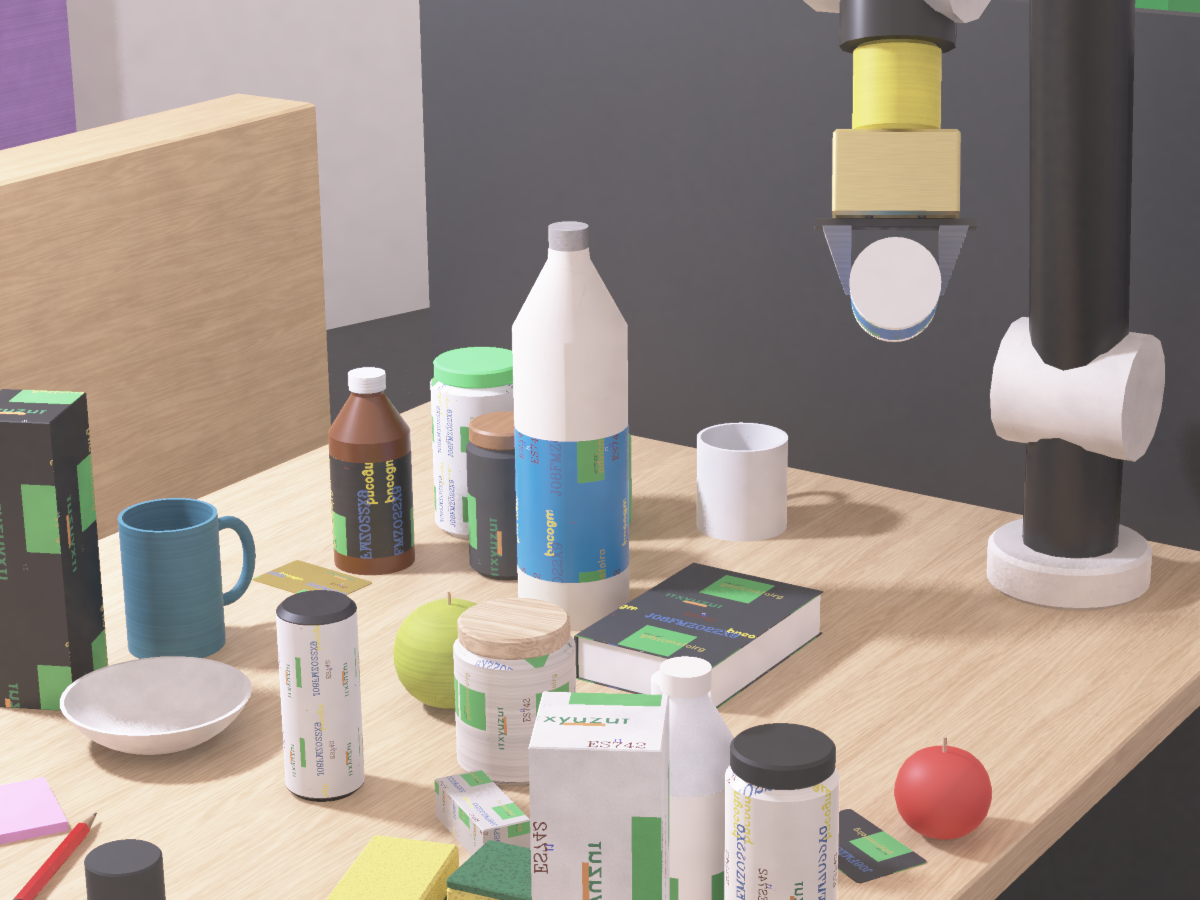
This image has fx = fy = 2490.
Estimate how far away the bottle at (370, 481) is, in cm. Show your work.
Physical size ≈ 17.0 cm
Endpoints: (366, 367), (375, 574)
Size in pixels = √((375 - 366)² + (574 - 367)²) = 207 px
Depth = focal length · physical size / size in pixels = 2490 · 17.0 / 207 = 204.5 cm
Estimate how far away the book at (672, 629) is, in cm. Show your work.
Physical size ≈ 14.9 cm
Endpoints: (604, 617), (797, 651)
Size in pixels = √((797 - 604)² + (651 - 617)²) = 196 px
Depth = focal length · physical size / size in pixels = 2490 · 14.9 / 196 = 189.3 cm
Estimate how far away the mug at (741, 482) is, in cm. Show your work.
Physical size ≈ 7.5 cm
Endpoints: (697, 482), (786, 482)
Size in pixels = 786 - 697 = 89 px
Depth = focal length · physical size / size in pixels = 2490 · 7.5 / 89 = 209.8 cm
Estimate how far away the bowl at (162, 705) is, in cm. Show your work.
Physical size ≈ 12.8 cm
Endpoints: (62, 711), (247, 700)
Size in pixels = √((247 - 62)² + (711 - 700)²) = 185 px
Depth = focal length · physical size / size in pixels = 2490 · 12.8 / 185 = 172.3 cm
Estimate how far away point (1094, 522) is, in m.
1.961
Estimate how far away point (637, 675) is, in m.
1.815
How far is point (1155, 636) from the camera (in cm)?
190.9
